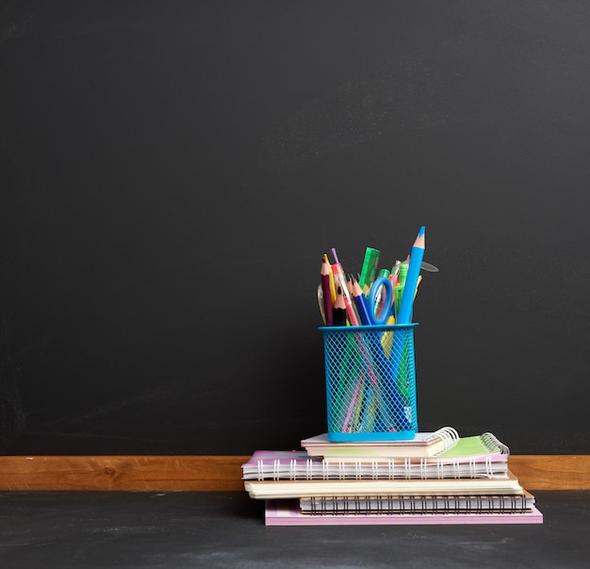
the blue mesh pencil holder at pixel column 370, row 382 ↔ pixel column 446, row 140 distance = 10.2 in
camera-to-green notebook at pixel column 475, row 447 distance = 41.5 in
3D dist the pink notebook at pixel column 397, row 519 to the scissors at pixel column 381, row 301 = 7.4 in
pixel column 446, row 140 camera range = 46.0 in
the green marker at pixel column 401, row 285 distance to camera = 42.4 in
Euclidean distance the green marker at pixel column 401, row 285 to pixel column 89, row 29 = 15.9 in
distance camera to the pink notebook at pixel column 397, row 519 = 39.6 in
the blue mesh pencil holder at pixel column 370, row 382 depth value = 41.5 in
